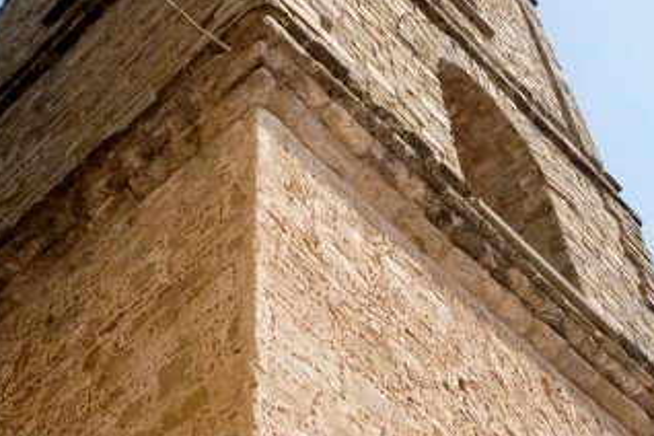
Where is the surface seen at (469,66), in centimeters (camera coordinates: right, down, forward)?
(82, -87, 627)

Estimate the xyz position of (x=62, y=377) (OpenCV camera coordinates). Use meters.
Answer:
(-0.86, 0.52, 3.49)

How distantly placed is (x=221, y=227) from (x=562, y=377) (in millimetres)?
1750

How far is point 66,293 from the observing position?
3.86 metres

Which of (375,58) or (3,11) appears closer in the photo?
(375,58)

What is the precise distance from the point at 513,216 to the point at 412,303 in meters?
2.66

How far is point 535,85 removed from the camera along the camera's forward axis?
299 inches

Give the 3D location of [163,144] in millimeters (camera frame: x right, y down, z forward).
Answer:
(-573, -256, 3763)

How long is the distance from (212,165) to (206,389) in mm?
943

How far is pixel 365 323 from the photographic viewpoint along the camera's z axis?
3258mm

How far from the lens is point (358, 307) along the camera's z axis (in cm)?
329

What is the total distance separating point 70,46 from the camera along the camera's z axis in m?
6.11

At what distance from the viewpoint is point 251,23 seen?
3.86 m

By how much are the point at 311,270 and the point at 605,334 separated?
6.23 ft

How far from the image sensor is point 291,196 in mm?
3370

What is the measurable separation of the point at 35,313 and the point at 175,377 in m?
1.25

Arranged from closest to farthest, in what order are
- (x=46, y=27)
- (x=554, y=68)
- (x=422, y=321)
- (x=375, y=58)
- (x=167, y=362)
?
(x=167, y=362)
(x=422, y=321)
(x=375, y=58)
(x=46, y=27)
(x=554, y=68)

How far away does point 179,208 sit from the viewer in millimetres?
3502

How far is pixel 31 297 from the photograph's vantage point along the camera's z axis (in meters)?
4.10

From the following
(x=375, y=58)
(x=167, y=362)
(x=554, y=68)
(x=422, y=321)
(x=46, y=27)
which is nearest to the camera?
(x=167, y=362)

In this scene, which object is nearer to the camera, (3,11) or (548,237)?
(548,237)

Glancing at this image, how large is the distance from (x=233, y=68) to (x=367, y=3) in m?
1.86

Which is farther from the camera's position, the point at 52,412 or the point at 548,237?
the point at 548,237
